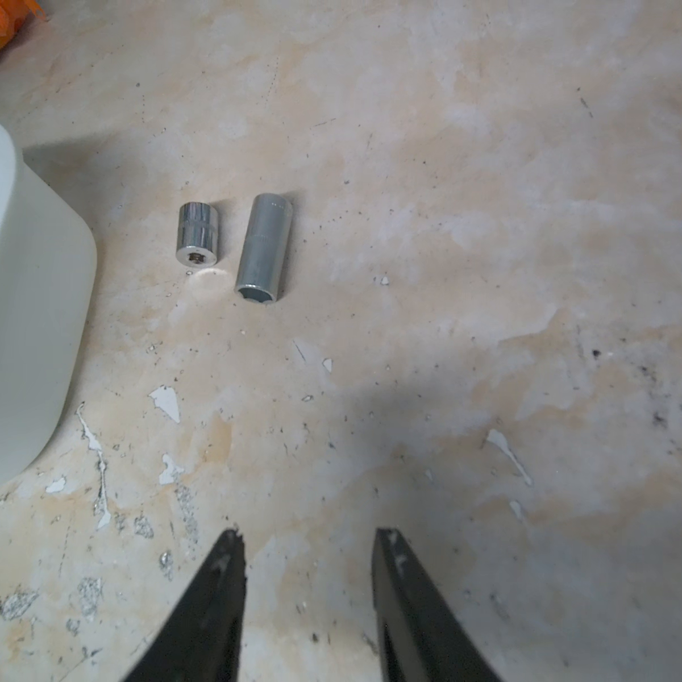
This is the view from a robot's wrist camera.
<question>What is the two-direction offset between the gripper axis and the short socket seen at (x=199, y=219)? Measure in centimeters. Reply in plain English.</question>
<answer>Lining the jaws up with the short socket seen at (x=199, y=219) requires a translation of 5 cm to the left and 5 cm up.</answer>
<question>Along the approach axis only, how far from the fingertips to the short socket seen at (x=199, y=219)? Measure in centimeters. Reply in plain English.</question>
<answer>Measured along the approach axis, the fingertips are short of the short socket seen at (x=199, y=219) by 13 cm.</answer>
